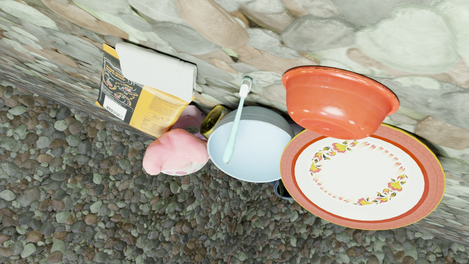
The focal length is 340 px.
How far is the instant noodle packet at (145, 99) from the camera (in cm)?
62.1
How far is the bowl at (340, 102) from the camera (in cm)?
37.7
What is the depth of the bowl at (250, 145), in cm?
56.9
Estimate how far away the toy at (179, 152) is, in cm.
70.1
